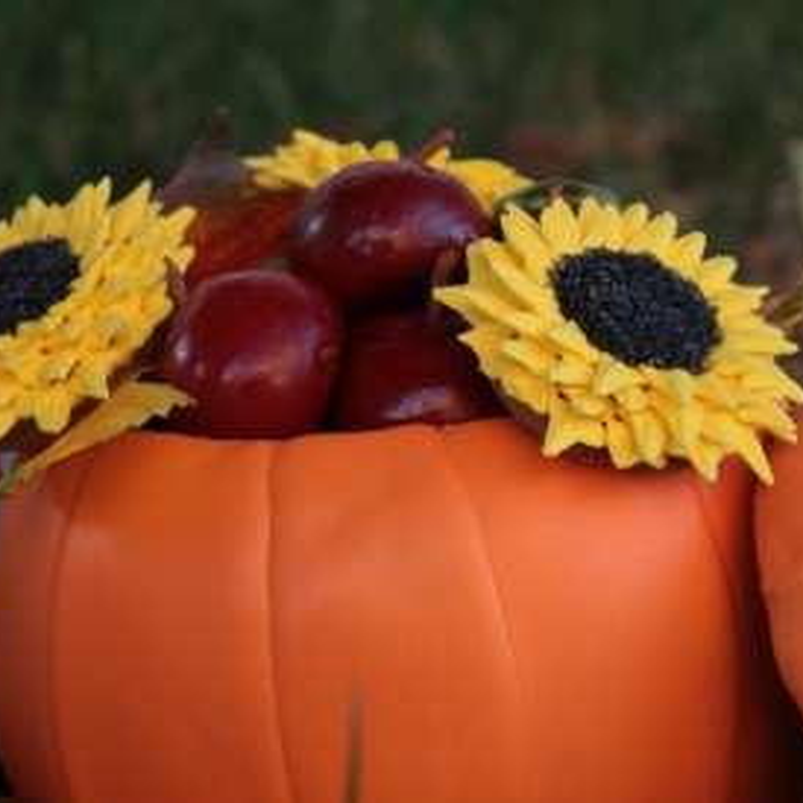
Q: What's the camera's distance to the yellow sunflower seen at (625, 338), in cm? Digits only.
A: 63.5
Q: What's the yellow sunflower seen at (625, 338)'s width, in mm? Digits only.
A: 62
